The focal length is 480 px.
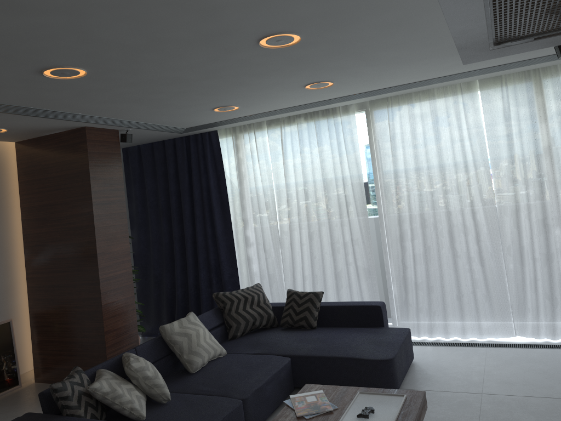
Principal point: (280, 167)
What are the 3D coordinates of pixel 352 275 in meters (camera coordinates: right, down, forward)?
(0.81, 1.21, 5.41)

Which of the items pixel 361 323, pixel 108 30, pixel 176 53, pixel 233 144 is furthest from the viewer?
pixel 233 144

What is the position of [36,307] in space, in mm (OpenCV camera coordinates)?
(-2553, 1472, 5073)

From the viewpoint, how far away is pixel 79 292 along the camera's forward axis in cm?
482

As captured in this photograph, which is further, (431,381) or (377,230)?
(377,230)

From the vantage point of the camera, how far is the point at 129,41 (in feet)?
8.54

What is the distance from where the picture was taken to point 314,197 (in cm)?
560

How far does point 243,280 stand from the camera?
5.99 meters

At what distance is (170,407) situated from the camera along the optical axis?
3239 mm

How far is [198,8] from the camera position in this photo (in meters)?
2.27

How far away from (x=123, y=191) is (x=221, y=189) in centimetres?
129

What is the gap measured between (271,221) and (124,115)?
2.19 m

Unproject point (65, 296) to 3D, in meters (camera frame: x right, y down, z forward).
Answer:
(-2.18, 1.31, 4.90)

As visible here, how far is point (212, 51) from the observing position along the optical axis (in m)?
2.93

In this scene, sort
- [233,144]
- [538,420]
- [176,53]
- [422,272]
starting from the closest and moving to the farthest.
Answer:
[176,53], [538,420], [422,272], [233,144]

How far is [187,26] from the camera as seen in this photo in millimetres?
2479

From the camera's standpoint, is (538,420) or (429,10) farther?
(538,420)

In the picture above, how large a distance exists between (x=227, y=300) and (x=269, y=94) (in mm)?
2105

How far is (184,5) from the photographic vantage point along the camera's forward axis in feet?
7.28

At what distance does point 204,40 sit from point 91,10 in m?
0.70

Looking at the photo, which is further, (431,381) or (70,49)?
(431,381)

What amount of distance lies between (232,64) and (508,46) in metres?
2.73

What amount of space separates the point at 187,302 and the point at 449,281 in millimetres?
3293
